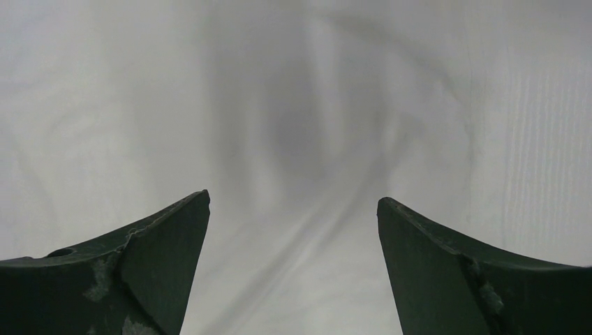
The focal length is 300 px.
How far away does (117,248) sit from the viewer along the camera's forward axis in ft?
0.260

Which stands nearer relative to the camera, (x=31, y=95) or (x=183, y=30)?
(x=183, y=30)

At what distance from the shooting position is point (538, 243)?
7.09 inches

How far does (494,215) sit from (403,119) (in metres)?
0.081

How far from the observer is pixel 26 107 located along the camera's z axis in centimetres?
19.4

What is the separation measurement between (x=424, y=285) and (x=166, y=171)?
6.51 inches

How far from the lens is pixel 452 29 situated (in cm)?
15.1

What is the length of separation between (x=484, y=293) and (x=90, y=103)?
0.726 feet

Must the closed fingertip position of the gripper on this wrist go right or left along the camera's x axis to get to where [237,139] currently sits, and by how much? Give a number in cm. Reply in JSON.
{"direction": "left", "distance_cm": 3.3}

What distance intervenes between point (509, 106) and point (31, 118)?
0.952 feet

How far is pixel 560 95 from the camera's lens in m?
0.154

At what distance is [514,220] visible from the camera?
0.178 metres

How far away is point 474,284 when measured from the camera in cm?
6.8

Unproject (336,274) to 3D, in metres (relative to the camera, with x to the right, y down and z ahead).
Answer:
(0.027, 0.072, 0.205)

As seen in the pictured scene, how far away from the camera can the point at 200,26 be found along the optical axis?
0.166 m

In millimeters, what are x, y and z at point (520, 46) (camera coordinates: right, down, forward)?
(111, -61, 149)

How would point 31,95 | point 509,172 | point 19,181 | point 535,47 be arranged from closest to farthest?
point 535,47 < point 509,172 < point 31,95 < point 19,181

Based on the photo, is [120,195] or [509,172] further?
[120,195]

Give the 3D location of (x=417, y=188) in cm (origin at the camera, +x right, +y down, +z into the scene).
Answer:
(7.1, 1.2, 17.9)

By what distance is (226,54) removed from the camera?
169 mm

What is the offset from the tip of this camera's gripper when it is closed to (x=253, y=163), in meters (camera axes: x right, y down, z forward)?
(-0.024, -0.020, 0.038)

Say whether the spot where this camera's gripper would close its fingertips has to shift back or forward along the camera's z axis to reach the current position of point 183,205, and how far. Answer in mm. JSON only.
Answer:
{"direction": "back", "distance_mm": 27}

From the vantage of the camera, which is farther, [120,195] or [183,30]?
[120,195]

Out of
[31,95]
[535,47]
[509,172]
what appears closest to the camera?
[535,47]

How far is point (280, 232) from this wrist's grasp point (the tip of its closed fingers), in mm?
57

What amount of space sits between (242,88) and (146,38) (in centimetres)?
6.2

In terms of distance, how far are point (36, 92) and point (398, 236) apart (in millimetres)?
231
